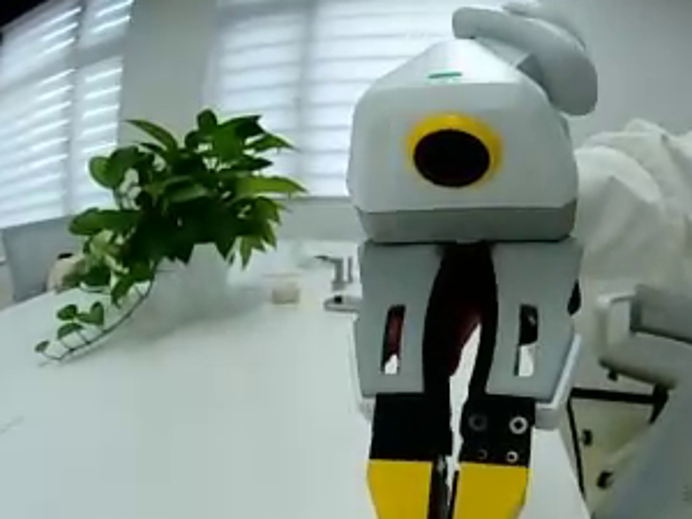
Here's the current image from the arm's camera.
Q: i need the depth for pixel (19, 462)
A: About 35.2 centimetres.
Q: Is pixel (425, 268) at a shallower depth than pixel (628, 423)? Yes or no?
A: yes
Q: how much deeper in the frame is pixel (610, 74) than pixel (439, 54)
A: Estimated 188.3 centimetres.
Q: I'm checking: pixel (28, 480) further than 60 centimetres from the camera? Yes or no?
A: no
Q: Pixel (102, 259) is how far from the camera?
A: Estimated at 71.8 centimetres.
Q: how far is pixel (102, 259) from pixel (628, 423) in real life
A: approx 212.1 centimetres
